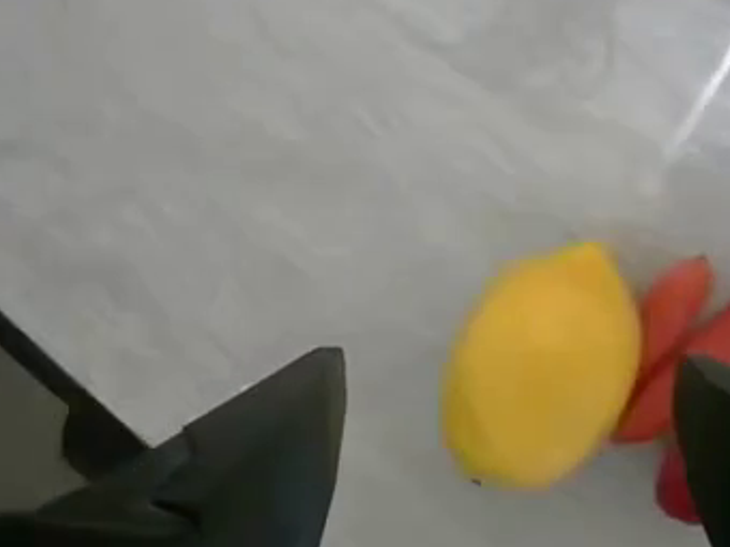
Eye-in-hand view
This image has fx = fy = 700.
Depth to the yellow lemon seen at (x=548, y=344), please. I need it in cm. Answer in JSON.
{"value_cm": 17.0}

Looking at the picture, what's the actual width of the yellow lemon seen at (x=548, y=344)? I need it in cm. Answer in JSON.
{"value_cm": 4.5}

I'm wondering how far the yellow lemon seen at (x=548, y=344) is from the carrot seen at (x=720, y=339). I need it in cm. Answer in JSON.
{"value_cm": 5.5}

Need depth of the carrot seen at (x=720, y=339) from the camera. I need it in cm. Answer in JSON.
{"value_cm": 19.2}

